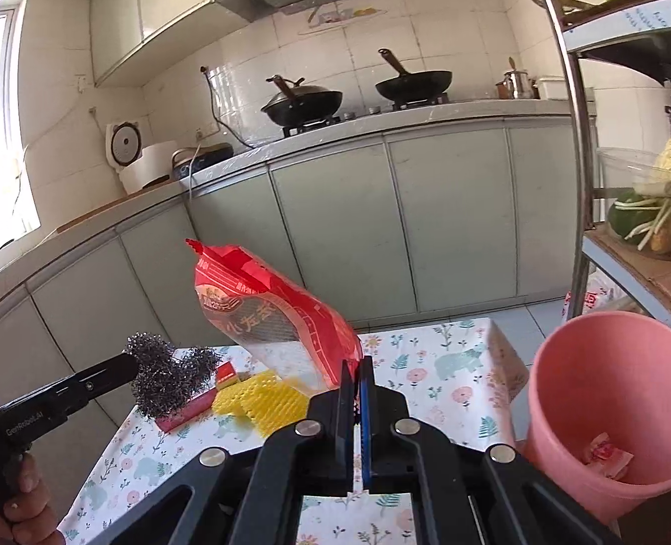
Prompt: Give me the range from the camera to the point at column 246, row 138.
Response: 150.0 cm.

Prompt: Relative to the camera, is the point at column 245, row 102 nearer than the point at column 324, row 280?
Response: No.

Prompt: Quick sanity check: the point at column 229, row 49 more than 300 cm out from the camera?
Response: No.

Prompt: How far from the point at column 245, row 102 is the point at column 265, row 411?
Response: 158.9 cm.

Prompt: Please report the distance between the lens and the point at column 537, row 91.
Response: 87.5 cm.

